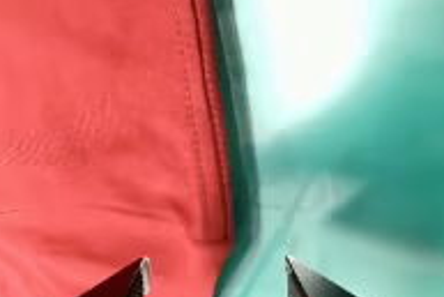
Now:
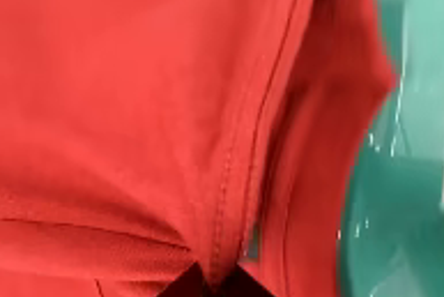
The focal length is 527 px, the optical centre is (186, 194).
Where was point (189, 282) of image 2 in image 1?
on the gripper
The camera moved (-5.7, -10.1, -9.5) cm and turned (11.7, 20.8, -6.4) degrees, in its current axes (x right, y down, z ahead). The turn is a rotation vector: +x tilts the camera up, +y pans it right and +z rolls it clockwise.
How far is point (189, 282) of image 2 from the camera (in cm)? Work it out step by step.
In image 1: it moves with the camera, so can't triangulate
Estimated depth ~ 14.5 cm
